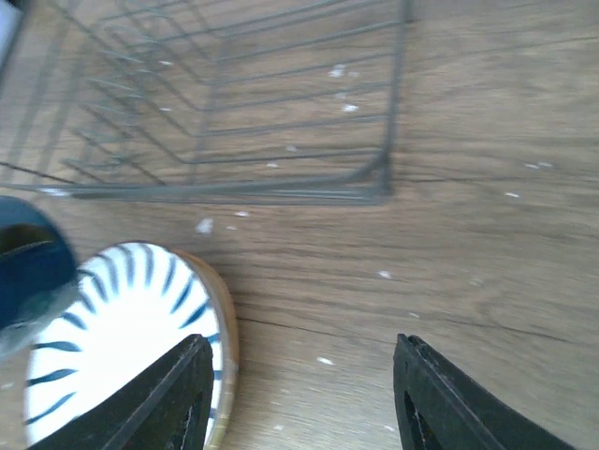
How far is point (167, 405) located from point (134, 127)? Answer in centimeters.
43.6 cm.

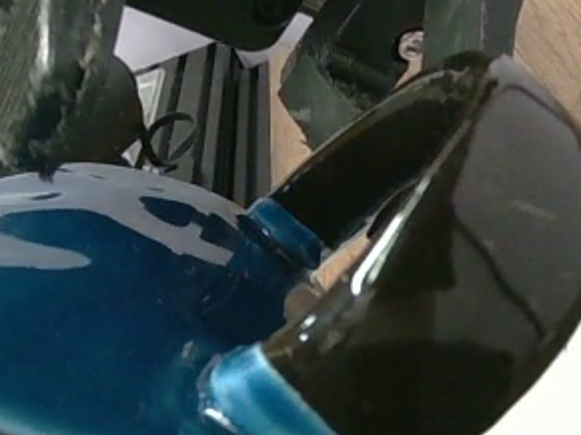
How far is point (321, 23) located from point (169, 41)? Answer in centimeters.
61.0 cm.

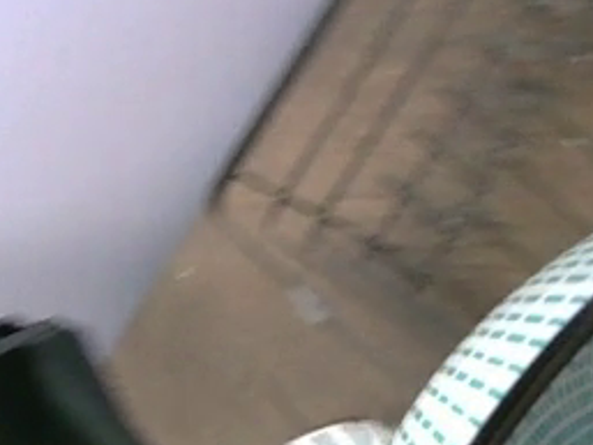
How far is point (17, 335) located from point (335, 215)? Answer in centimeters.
34.1 cm.

